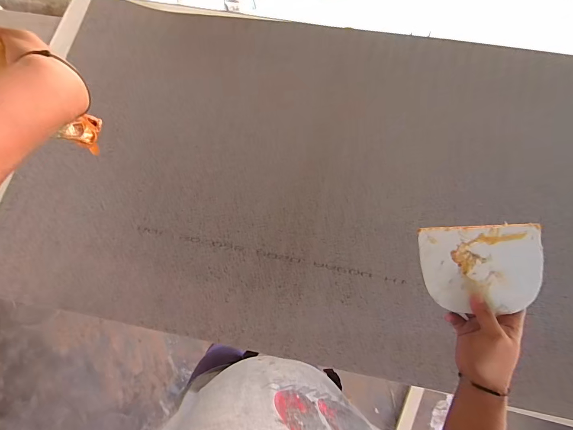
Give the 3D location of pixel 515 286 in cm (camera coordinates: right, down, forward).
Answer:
(30.9, 9.7, 42.7)

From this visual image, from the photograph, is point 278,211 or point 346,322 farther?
point 278,211

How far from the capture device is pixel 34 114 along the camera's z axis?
25.5 cm

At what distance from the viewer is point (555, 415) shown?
511mm

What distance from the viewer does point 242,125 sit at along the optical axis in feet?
2.466

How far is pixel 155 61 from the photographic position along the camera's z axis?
2.705 ft

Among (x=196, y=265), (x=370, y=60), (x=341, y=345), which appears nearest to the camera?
(x=341, y=345)

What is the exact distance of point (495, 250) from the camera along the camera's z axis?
0.436 m

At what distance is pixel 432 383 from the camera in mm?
542

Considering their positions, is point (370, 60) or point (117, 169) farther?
point (370, 60)

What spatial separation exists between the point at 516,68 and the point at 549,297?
548mm

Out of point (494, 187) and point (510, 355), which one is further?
point (494, 187)

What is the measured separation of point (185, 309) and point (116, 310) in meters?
0.140

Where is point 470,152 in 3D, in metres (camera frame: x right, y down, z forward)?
(0.405, -0.137, 0.703)

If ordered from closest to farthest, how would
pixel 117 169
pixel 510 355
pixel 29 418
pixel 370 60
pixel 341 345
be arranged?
pixel 510 355 < pixel 341 345 < pixel 117 169 < pixel 370 60 < pixel 29 418

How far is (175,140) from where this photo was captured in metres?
0.745

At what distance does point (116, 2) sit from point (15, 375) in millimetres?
1574

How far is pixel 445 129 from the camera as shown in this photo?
0.724 meters

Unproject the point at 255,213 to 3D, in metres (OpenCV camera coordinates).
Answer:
(-0.066, -0.004, 0.682)

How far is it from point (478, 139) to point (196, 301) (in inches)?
26.95

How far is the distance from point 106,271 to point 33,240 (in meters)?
0.172

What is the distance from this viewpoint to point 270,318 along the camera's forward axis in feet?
1.970

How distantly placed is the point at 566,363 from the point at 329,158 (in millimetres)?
577
